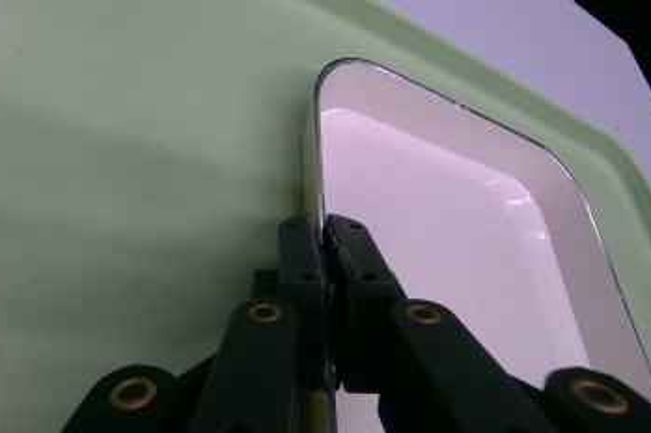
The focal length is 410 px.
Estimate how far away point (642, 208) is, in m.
0.27
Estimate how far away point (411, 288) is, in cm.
13.4
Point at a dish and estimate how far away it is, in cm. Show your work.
Pixel: (446, 232)
Endpoints: (316, 100), (640, 346)
Span in the image = sqrt((640 - 316)^2 + (346 - 100)^2) = 407 px
Physical span ≈ 15.8 cm
Depth = focal length * physical span / span in the image = 410 * 15.8 / 407 = 15.9 cm
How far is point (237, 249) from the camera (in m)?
0.11
